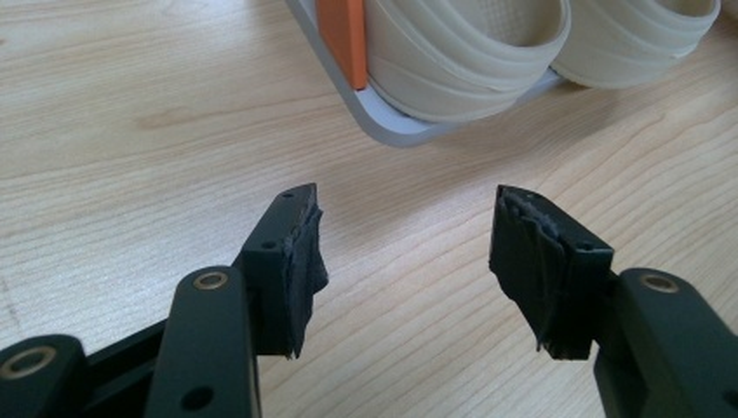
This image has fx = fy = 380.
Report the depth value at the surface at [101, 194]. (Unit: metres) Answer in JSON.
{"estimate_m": 0.14}
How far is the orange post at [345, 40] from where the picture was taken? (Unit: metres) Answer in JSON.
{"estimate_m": 0.17}
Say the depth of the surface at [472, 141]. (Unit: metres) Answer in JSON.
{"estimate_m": 0.20}
